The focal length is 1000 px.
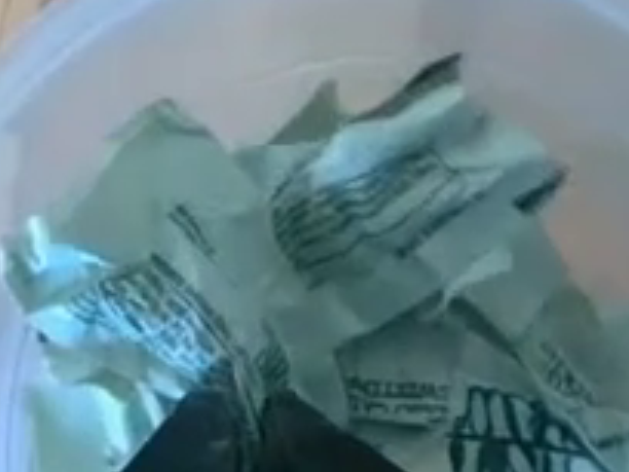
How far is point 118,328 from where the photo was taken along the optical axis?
105 mm

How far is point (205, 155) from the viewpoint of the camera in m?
0.11

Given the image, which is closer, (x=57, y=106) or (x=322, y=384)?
(x=322, y=384)

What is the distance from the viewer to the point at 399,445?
10.5 centimetres

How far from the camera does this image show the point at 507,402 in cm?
10.8

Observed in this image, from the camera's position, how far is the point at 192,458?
8.7 cm

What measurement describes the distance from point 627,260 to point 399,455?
0.09 metres

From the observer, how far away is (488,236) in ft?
0.36

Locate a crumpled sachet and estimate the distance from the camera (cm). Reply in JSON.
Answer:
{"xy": [146, 303], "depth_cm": 10.4}

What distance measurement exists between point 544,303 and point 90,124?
0.06 metres

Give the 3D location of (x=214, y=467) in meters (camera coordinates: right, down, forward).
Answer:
(-0.009, 0.020, 0.085)

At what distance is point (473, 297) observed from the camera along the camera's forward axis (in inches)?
4.25

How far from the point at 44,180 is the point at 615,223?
0.10 m

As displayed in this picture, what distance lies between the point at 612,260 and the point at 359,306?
85 mm

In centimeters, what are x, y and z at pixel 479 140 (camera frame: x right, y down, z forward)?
(1.7, -1.0, 11.0)

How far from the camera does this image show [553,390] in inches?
4.33

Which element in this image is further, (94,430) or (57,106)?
(57,106)
